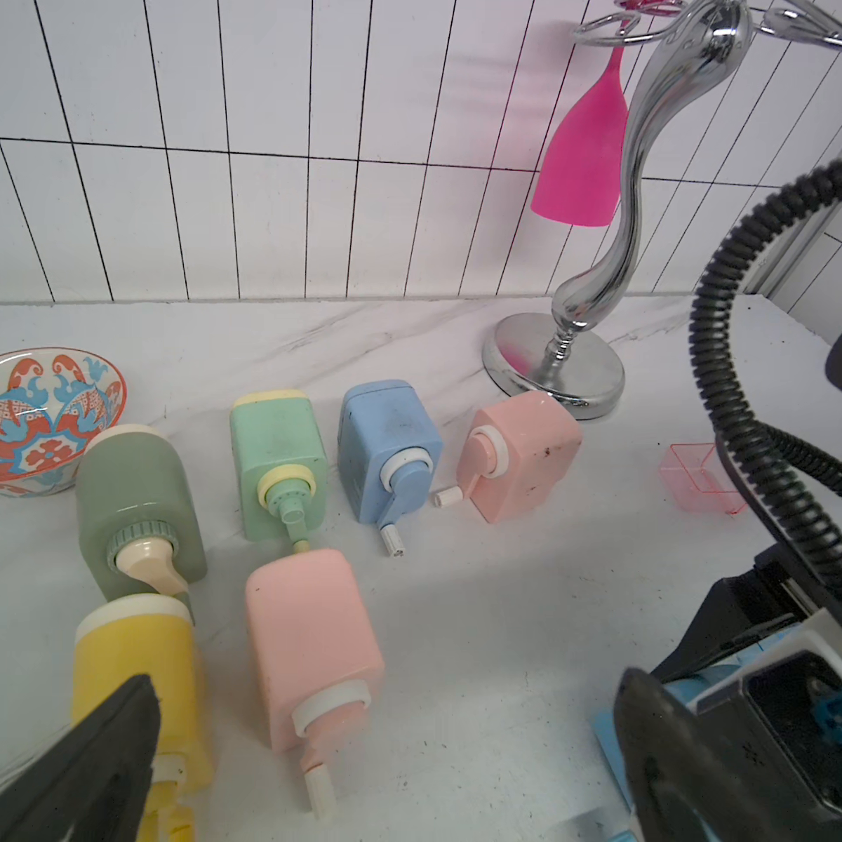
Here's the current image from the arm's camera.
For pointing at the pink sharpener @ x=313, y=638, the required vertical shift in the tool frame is down.
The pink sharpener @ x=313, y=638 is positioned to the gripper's left.
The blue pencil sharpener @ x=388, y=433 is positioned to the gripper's right.
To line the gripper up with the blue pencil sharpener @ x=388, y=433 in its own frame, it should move 1.3 cm to the right and 5.2 cm down.
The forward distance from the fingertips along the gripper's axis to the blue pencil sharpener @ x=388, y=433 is 20.0 cm.
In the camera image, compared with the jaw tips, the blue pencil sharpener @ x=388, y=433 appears higher.
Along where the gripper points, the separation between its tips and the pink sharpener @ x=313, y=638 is 8.4 cm.
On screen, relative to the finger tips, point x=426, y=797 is lower.
